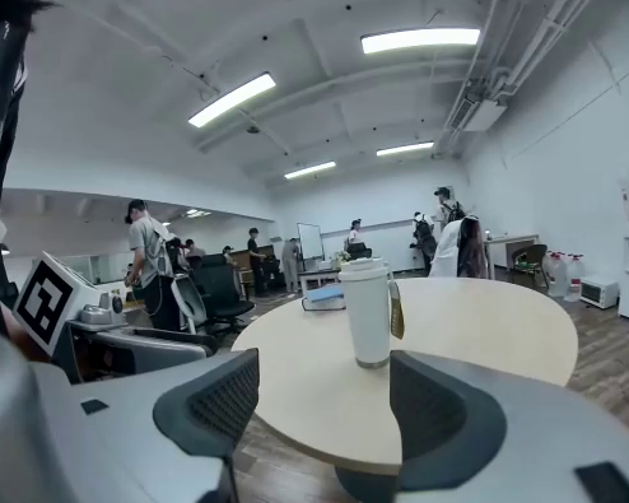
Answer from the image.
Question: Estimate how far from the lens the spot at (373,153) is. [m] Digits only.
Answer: 4.90

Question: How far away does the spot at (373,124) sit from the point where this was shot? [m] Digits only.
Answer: 3.74

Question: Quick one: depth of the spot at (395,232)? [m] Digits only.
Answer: 5.15

